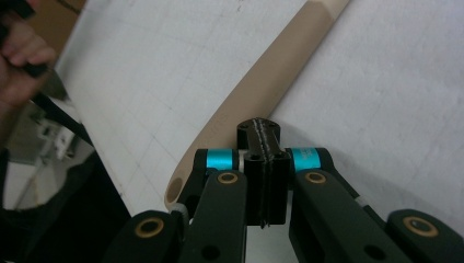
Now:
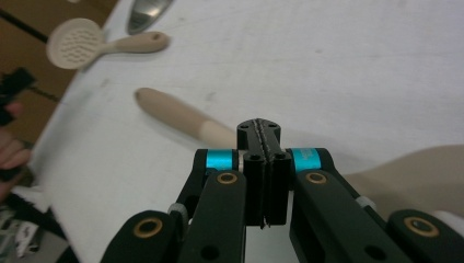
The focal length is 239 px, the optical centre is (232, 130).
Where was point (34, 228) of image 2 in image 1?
[70, 137]
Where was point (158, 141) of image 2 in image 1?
[179, 47]
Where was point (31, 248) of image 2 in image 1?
[68, 154]
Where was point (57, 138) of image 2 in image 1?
[80, 45]
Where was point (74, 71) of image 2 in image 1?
out of view
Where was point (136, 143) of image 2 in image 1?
[156, 48]
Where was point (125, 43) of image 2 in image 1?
out of view
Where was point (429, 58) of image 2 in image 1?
out of view
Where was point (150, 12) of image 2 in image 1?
out of view
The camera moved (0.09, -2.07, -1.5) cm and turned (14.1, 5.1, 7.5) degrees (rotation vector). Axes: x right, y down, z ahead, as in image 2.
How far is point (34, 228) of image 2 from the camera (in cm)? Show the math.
In image 1: (70, 137)
Lens distortion: small
With the camera's turn undone = (70, 137) rotated by (-14.1, -5.1, -7.5) degrees = (34, 226)
Shift in y = 226 - 228 = -2 px, too small to triangulate
Depth: about 175.7 cm
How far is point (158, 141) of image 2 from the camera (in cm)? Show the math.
In image 1: (179, 47)
Lens distortion: small
With the camera's turn undone = (179, 47) rotated by (-14.1, -5.1, -7.5) degrees = (153, 116)
Shift in y = 116 - 141 = -25 px
Pixels from centre = 116 - 130 = -14 px
Depth = (focal length * move down - pixels from centre * move ahead) / shift = (239 * (-2.07) - (-14) * (-1.5)) / (-25) = (-494.73 - 21) / (-25) = -515.73 / (-25) = 20.6 cm
